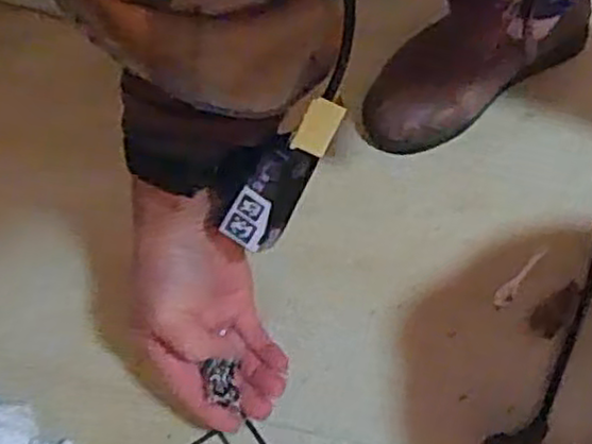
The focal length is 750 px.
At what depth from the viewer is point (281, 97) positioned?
0.34 m

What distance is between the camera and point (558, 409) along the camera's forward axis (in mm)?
492

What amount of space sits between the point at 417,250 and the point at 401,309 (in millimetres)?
56

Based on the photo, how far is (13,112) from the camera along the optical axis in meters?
0.79

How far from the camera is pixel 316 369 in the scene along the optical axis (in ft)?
1.76

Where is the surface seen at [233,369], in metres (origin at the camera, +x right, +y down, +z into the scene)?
(-0.038, 0.094, 0.484)

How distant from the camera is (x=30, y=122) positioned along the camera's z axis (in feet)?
2.56

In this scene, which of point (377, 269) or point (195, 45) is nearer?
point (195, 45)

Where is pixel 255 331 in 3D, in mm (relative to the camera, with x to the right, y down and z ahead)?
(-25, 72, 497)

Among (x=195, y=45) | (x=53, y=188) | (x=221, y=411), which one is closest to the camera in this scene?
(x=195, y=45)

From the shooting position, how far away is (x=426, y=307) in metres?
0.56

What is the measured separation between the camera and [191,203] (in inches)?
17.15

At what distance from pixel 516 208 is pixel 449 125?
9.6 cm

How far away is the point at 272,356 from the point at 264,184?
0.14 metres

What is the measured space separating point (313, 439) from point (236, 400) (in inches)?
2.67

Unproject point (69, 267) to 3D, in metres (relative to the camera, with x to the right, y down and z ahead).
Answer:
(-0.184, 0.039, 0.665)

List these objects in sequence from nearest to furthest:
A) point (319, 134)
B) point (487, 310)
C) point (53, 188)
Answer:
point (319, 134), point (487, 310), point (53, 188)

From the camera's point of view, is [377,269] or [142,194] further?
[377,269]

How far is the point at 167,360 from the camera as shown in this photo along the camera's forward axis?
476 mm

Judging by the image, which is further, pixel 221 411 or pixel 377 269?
pixel 377 269

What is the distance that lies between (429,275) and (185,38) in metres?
0.32

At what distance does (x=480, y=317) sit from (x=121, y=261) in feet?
0.93

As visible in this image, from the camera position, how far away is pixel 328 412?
520mm
